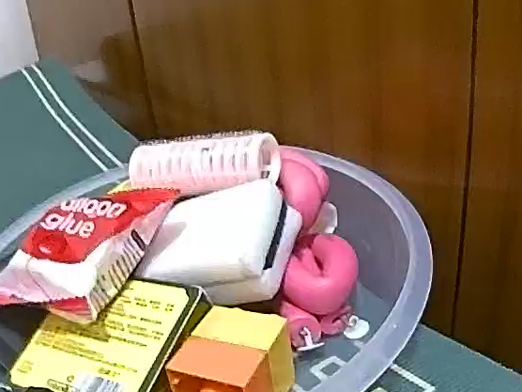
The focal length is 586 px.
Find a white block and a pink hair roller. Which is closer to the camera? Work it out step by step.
White block: at (221, 240), depth ~ 20.5 cm
Pink hair roller: at (207, 155), depth ~ 22.6 cm
Comparison: 20.5 < 22.6
Closer: white block
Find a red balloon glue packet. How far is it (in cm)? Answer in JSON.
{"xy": [76, 244], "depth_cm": 19.3}
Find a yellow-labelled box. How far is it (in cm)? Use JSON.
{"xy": [113, 338], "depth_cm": 18.8}
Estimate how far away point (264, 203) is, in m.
0.21
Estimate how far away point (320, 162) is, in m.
0.27
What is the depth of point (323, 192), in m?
0.24
